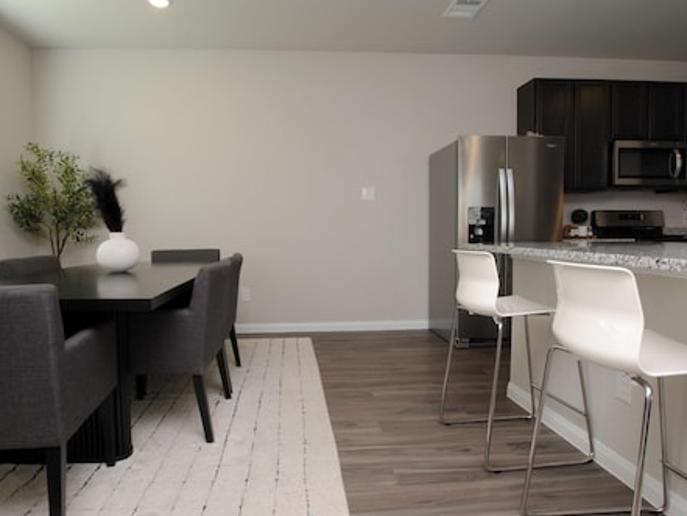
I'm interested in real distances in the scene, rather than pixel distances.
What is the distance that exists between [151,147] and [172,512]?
313 cm

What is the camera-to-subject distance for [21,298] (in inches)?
38.3

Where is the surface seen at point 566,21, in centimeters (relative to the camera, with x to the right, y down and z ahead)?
(170, -183, 330)

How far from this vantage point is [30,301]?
98cm

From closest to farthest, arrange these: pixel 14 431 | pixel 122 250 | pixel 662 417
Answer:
pixel 14 431
pixel 662 417
pixel 122 250

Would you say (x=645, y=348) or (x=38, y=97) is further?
(x=38, y=97)

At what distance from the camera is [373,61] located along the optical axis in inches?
150

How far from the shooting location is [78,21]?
296 cm

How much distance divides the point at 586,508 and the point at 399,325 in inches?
99.1

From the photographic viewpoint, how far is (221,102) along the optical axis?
3.61 meters

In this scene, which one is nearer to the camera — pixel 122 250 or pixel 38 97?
pixel 122 250

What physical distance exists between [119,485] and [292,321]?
7.97 feet

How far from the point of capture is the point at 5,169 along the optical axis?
3066mm

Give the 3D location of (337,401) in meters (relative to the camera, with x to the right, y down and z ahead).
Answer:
(-0.05, 0.79, 2.28)

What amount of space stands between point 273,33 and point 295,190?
132 centimetres

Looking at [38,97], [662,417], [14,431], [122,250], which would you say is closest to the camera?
[14,431]

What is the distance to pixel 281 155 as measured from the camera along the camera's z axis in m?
3.73

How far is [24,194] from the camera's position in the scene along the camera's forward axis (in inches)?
128

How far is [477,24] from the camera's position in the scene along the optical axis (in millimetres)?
3303

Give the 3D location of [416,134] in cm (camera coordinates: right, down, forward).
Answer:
(67, -116, 390)

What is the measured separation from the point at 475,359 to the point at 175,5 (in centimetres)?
337

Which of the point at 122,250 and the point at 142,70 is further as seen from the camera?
the point at 142,70

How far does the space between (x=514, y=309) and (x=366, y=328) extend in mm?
2269
